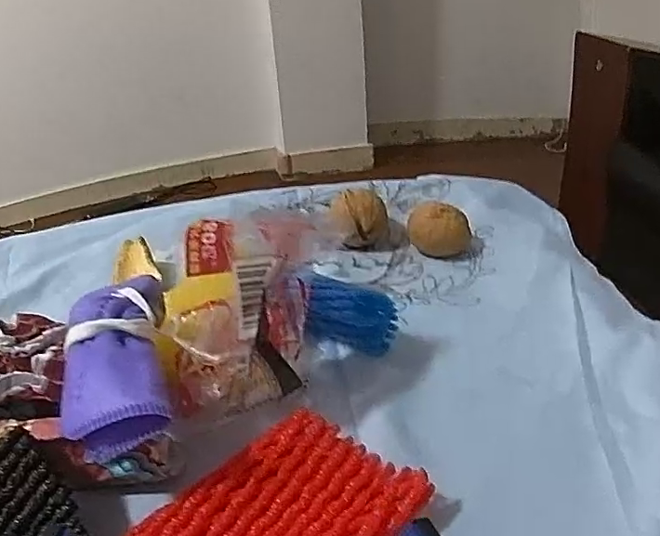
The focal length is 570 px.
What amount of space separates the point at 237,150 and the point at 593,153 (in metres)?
1.106

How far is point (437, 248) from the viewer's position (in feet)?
1.093

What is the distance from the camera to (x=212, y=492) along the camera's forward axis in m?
0.174

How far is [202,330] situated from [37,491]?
82 mm

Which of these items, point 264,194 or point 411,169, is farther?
point 411,169

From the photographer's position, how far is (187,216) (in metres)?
0.372

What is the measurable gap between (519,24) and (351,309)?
7.105 ft

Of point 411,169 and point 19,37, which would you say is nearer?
point 19,37

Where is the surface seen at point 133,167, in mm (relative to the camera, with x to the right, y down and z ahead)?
(-614, -339, 1749)

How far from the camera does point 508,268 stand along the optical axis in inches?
12.68

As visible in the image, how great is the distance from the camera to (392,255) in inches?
13.60

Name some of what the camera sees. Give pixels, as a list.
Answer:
- blue foam net (350, 313)

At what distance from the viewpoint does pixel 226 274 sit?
0.210 m

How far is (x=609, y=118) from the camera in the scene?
1.137 meters

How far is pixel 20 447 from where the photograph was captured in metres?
0.170

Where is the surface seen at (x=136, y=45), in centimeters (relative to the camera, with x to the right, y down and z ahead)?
(-54.9, -69.9, 157.7)

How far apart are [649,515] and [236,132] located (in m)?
1.771

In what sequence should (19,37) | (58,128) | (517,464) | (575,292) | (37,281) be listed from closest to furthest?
(517,464) < (575,292) < (37,281) < (19,37) < (58,128)
